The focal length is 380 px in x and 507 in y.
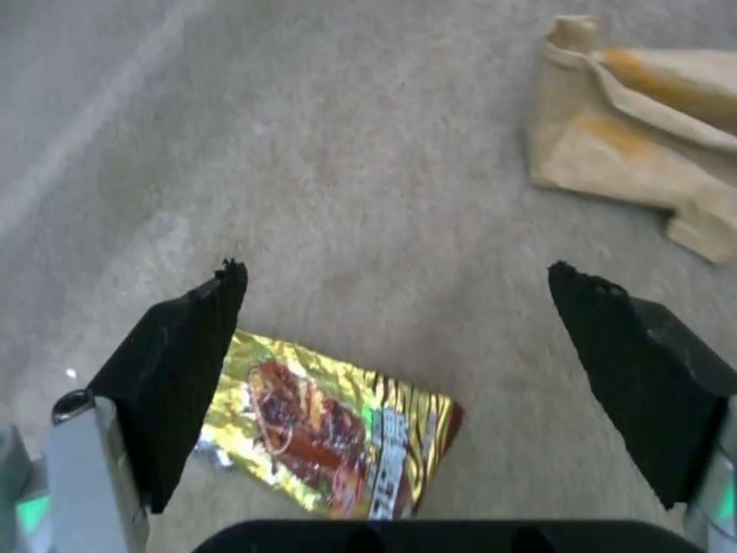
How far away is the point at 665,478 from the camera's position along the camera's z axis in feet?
0.26

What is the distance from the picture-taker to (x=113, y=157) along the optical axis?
327 millimetres

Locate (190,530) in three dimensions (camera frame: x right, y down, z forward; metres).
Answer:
(-0.114, 0.121, 0.237)

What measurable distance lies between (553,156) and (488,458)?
153 mm

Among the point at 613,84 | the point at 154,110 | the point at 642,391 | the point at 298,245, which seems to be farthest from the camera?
the point at 154,110

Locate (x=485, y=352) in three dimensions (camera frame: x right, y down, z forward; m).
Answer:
(0.074, 0.035, 0.237)

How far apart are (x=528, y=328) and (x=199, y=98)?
0.30 meters

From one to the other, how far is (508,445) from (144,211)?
0.30 metres

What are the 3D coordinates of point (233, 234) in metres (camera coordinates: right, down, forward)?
(-0.104, -0.025, 0.287)

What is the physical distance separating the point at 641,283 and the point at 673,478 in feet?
0.62

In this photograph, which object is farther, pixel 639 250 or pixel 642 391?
pixel 639 250

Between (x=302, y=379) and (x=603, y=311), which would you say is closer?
(x=603, y=311)

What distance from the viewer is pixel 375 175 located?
282 millimetres

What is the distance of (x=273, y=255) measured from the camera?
0.28 metres

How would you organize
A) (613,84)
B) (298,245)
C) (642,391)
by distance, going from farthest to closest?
(298,245)
(613,84)
(642,391)

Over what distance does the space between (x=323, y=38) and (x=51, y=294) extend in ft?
0.91

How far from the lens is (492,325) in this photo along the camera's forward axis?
24.0 centimetres

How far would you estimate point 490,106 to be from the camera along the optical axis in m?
0.28

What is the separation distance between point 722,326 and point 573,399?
0.305ft

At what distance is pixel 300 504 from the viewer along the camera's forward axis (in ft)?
0.75

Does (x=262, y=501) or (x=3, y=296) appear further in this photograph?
(x=3, y=296)

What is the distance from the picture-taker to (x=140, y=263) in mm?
295

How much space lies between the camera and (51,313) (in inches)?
11.64
